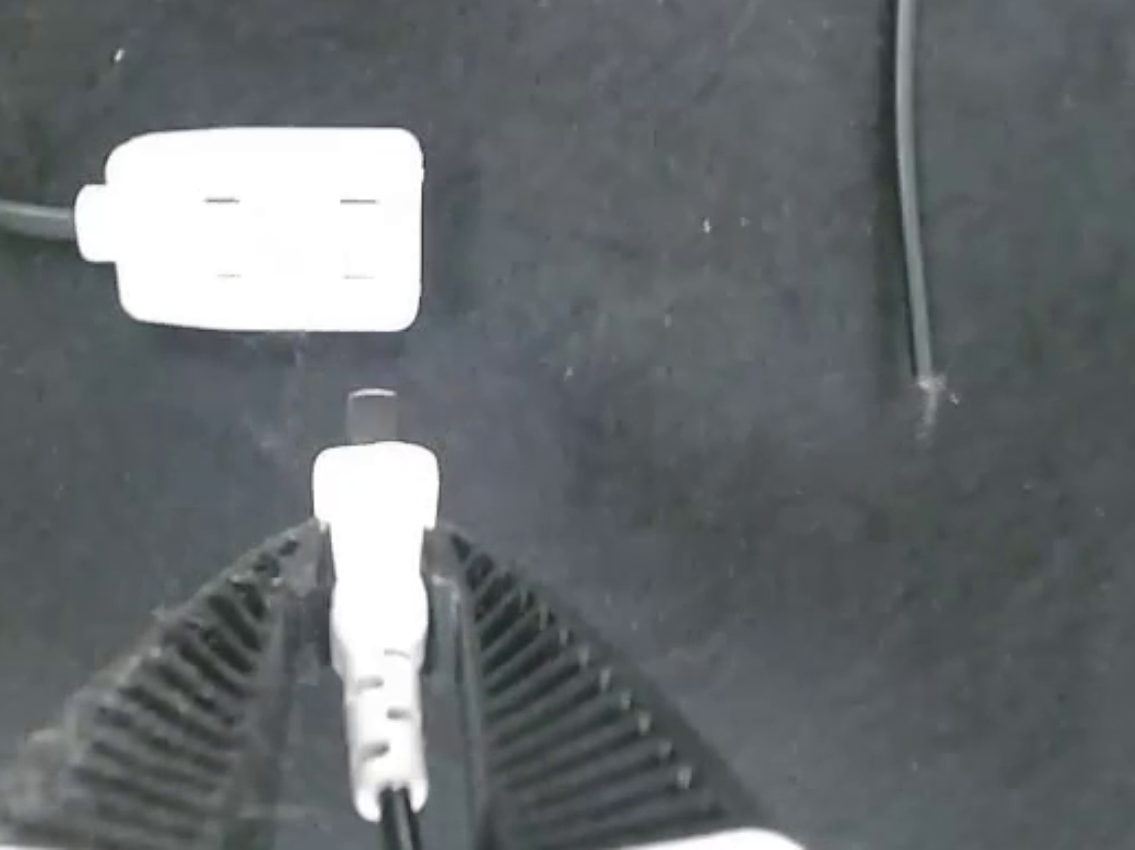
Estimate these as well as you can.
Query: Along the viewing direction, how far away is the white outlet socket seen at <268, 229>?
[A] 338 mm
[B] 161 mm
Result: B
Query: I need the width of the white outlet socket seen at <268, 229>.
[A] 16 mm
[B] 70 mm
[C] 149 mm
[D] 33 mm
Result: D
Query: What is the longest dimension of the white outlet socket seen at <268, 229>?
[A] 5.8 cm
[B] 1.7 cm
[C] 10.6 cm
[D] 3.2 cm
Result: A
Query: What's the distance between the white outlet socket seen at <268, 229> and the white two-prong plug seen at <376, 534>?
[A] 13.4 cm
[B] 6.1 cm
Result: B
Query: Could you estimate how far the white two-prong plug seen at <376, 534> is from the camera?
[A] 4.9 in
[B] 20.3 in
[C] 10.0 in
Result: A
